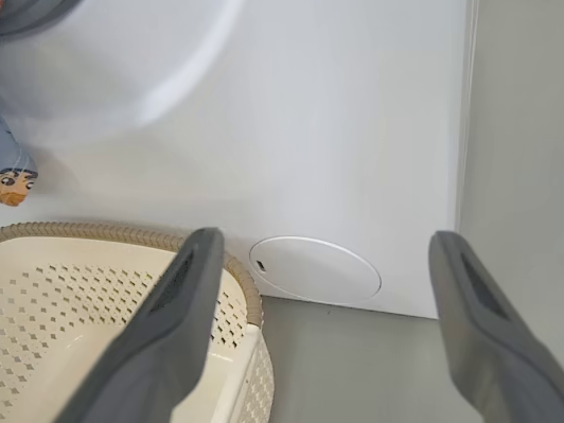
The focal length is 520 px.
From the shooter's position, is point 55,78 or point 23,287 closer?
point 55,78

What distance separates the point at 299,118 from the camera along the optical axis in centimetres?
27.1

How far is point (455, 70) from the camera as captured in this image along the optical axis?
219 millimetres

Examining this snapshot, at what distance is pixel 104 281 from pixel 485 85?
0.470 m

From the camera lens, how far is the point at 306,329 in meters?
0.460

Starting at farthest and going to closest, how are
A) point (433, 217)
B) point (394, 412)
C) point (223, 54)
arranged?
point (394, 412) > point (433, 217) > point (223, 54)

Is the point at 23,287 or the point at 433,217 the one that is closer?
the point at 433,217

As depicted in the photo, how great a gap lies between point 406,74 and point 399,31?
0.078 ft

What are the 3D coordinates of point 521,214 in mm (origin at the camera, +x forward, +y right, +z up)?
(481, 229, -4)

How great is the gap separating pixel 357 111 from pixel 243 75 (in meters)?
0.061

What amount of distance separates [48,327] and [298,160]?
33.1 centimetres

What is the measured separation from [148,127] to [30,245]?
0.194 metres

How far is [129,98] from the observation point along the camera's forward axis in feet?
1.032

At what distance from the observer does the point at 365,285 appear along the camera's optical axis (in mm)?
404

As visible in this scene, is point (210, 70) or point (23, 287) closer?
point (210, 70)

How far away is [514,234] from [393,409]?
0.194 metres

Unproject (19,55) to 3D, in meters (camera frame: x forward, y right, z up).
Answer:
(0.316, -0.161, 0.096)

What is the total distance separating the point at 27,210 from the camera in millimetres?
452

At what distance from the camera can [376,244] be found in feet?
1.162

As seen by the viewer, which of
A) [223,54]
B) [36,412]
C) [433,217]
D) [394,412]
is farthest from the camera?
[36,412]

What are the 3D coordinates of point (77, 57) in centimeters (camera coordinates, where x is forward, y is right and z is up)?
(30.4, -12.1, 9.1)

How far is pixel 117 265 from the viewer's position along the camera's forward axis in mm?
429

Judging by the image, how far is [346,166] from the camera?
0.963 ft
